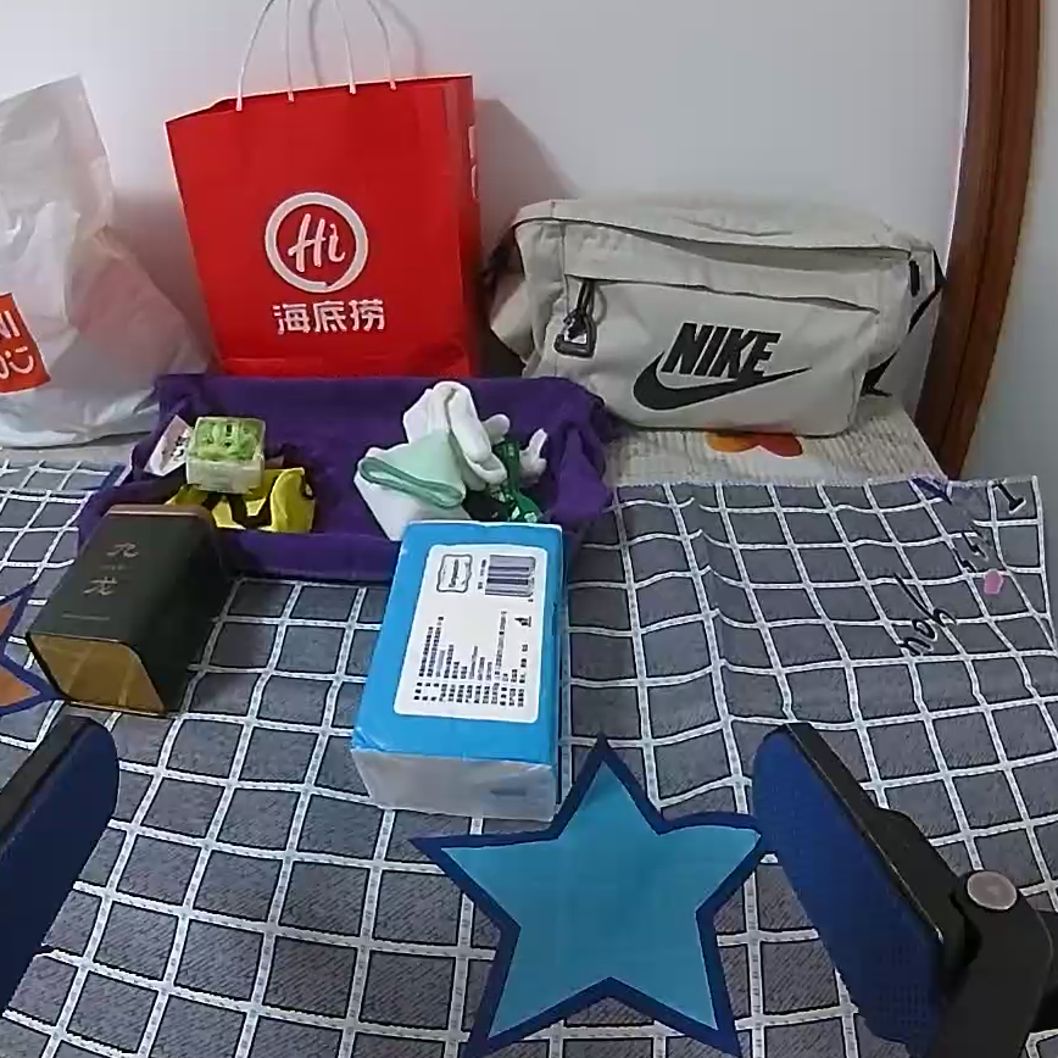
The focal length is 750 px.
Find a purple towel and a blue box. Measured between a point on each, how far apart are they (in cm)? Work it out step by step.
Purple towel: pixel (323, 424), depth ≈ 62.6 cm
Blue box: pixel (458, 705), depth ≈ 32.8 cm
Offset in the image plane ≈ 19.0 cm
Depth offset = 62.6 - 32.8 = 29.8 cm
Distance = √(offset in the image plane² + depth offset²) = √(19.0² + 29.8²) = 35.3 cm
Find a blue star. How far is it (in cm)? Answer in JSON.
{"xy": [601, 903], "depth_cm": 29.3}
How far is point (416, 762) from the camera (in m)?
0.314
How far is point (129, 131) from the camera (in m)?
0.632
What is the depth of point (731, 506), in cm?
51.3
